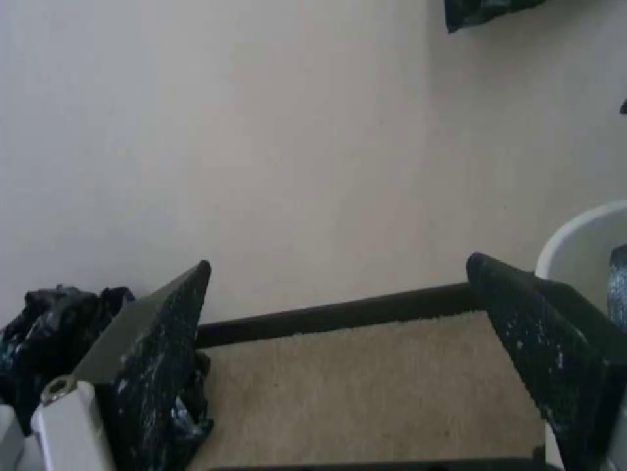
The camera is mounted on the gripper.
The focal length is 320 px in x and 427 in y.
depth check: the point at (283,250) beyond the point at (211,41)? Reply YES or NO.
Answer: YES
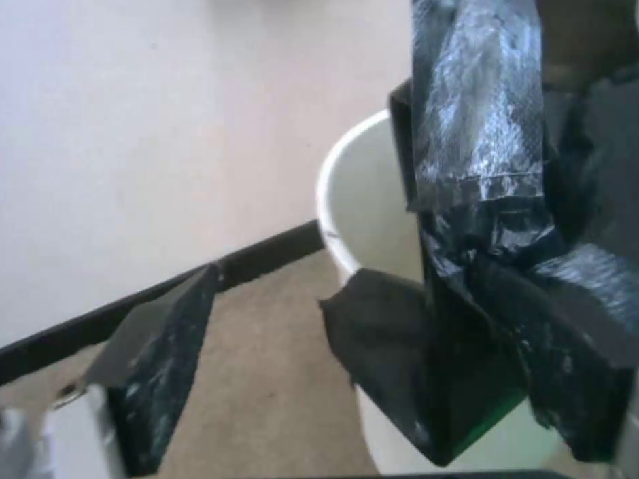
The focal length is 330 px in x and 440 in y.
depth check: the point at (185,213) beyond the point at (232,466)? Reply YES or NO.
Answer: YES
